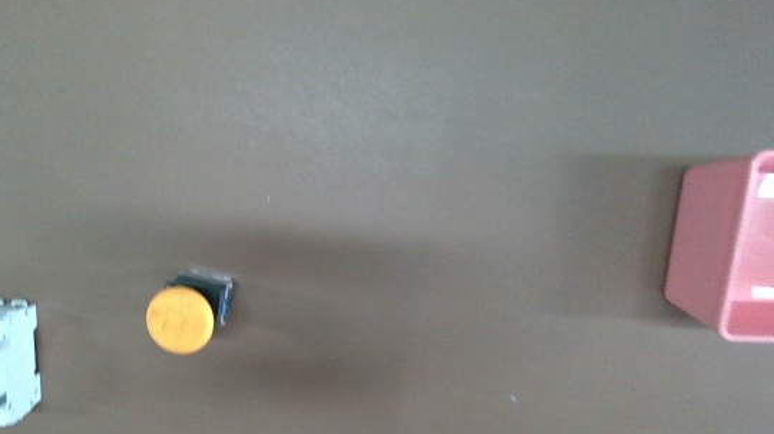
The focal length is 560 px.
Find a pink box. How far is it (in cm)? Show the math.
Pixel: (728, 249)
Edge pixels: (718, 162), (718, 333)
Size in the image = 333 - 162 = 171 px
True size: about 10.3 cm
Distance from the camera = focal length * true size / size in the image = 560 * 10.3 / 171 = 33.7 cm
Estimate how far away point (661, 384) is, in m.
0.406
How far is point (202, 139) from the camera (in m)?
0.369
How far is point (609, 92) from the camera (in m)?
0.360
